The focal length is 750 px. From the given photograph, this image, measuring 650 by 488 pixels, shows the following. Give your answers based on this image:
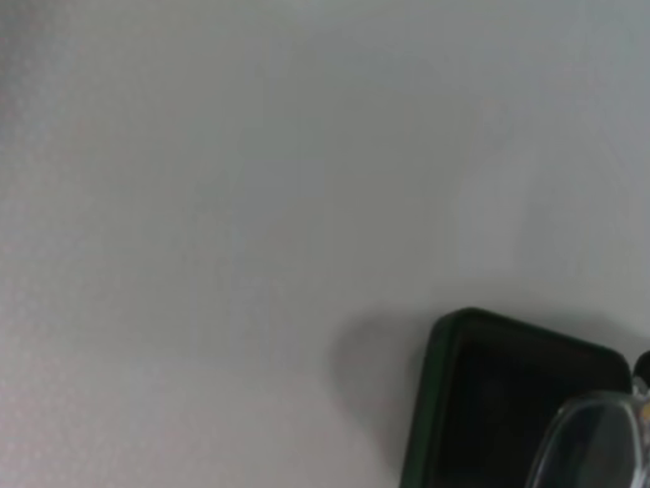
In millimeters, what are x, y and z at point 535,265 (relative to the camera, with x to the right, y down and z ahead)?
(70, 7, 249)

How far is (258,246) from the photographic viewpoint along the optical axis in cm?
22.1

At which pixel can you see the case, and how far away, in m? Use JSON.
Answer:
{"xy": [475, 443], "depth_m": 0.223}

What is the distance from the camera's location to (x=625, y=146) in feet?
0.889

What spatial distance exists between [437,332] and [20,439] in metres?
0.118

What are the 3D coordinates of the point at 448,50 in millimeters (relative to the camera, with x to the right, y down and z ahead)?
(41, -65, 255)

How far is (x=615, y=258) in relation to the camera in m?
0.260

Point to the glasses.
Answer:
(586, 481)

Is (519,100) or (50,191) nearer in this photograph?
(50,191)

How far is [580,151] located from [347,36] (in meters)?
0.091

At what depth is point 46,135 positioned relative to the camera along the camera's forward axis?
8.16 inches

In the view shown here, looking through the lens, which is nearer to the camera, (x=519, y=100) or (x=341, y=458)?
(x=341, y=458)

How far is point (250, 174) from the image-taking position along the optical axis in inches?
8.83

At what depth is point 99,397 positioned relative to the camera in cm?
19.9

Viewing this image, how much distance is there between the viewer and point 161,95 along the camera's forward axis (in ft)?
0.723

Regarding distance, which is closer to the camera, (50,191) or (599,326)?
(50,191)

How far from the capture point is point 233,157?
224mm

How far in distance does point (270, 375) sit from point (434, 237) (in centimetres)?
6.9
